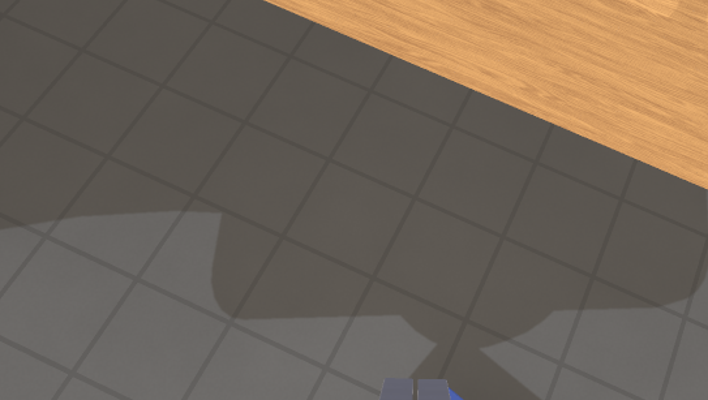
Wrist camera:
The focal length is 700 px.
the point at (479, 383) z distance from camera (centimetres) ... 19.2
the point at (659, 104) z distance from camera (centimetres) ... 121.5
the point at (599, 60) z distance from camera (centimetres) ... 125.9
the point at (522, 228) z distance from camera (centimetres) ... 21.4
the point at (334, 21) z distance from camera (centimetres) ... 129.1
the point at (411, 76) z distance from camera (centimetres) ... 24.1
